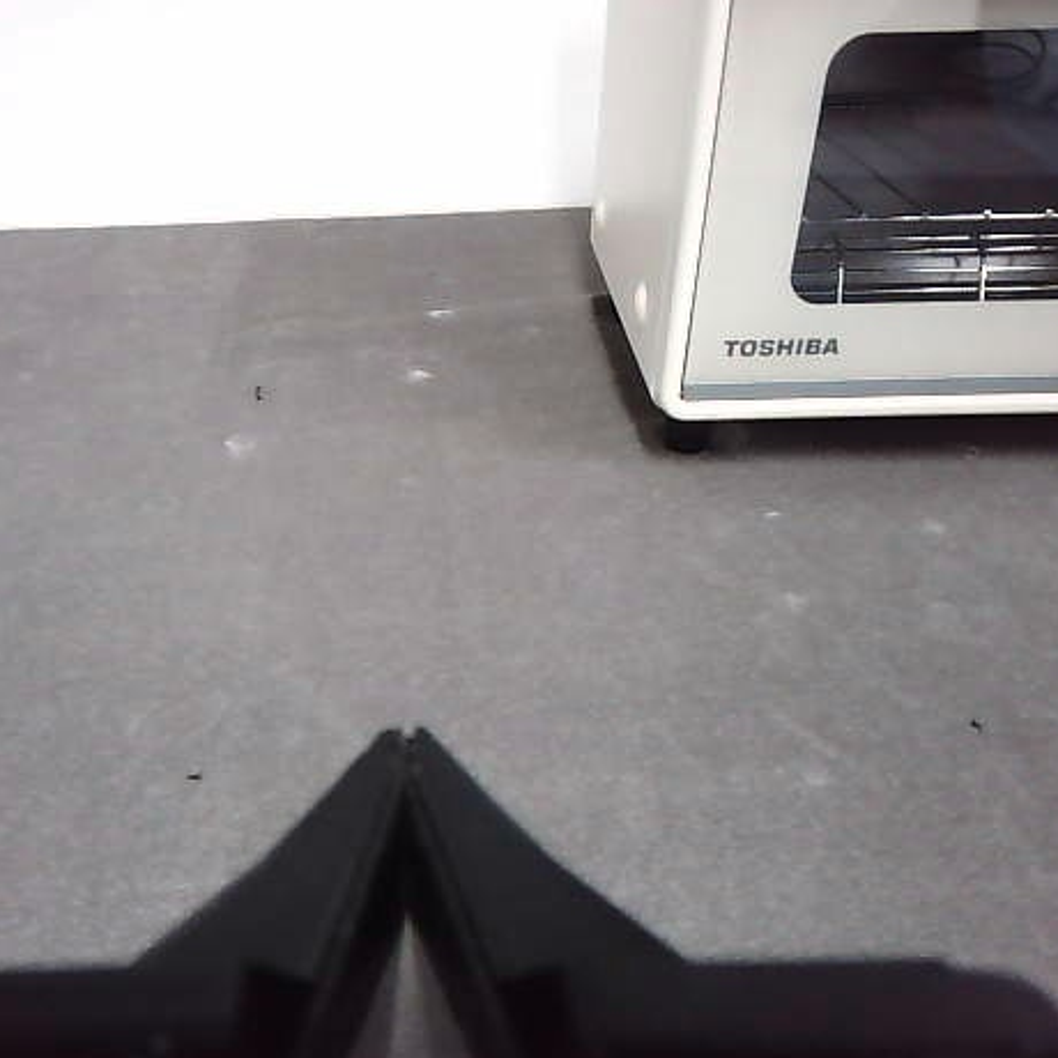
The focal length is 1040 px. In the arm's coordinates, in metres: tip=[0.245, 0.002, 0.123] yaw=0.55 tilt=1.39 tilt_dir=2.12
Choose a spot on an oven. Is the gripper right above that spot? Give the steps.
Oven: pixel (753, 205)
Going straight down, the gripper lands: below the image
Offset right in the image ≈ 0.118 m
Offset up in the image ≈ 0.271 m
Image right, in the arm's axes = (cos(yaw), sin(yaw)) = (cos(0.55), sin(0.55)) = (0.853, 0.523)
Image up, in the arm's axes = (-sin(yaw), cos(yaw)) = (-0.523, 0.853)
Move = offset right × image right + offset up × image up = 0.118 × (0.853, 0.523) + 0.271 × (-0.523, 0.853) = (-0.041, 0.293) m
New position = tip + move = (0.245, 0.002) + (-0.041, 0.293) = (0.204, 0.295) m
Length of the move = √((-0.041)² + 0.293²) = 0.296 m
Lined up (within 0.02 m)? 0.296 ≥ 0.02, so no
